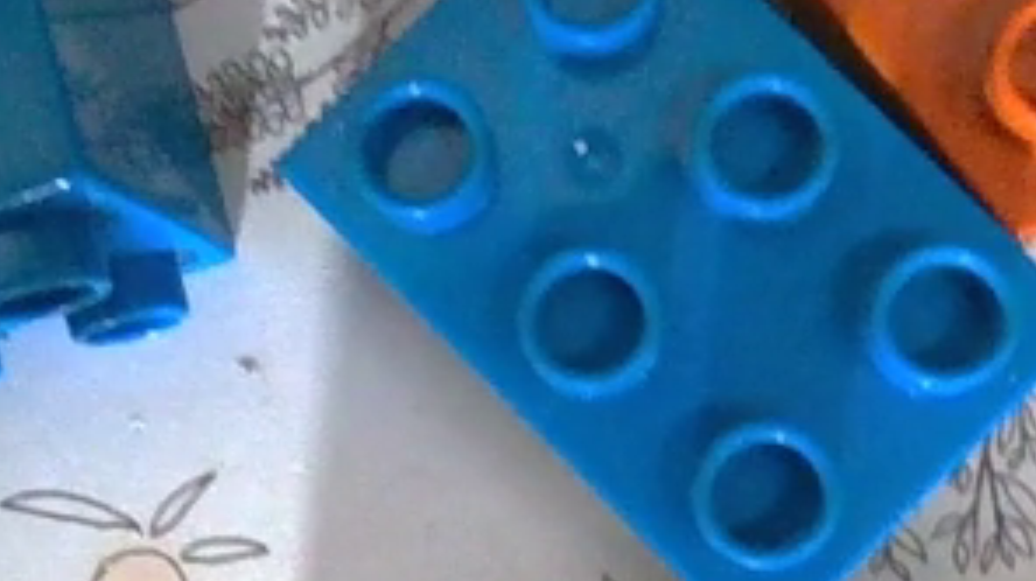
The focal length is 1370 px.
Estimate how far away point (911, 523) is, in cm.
10.9
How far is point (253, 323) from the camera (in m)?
0.11
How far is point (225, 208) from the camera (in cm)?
11.4
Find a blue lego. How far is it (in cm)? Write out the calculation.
Position in the image: (628, 190)
Edge pixels: (437, 0), (925, 487)
Size in the image = sqrt((925 - 437)^2 + (487 - 0)^2) = 689 px
Real size: about 4.6 cm
Distance = focal length * real size / size in the image = 1370 * 4.6 / 689 = 9.1 cm
